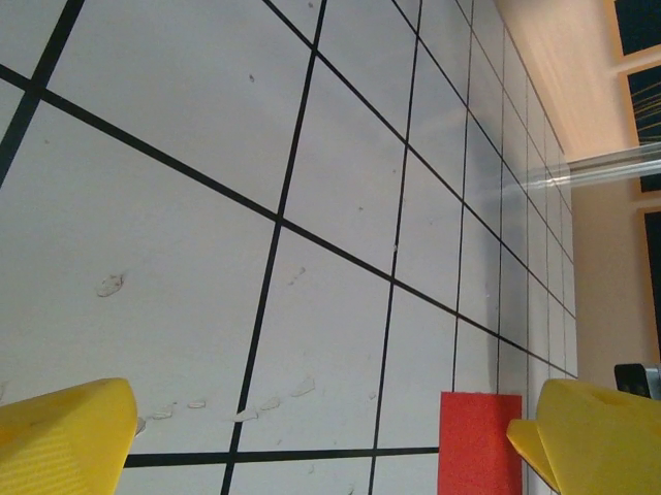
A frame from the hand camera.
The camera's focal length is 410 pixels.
Getting the fingertips onto the narrow rectangle located at (478, 461) requires moving 122 millimeters to the right, 233 millimeters down and 154 millimeters forward.
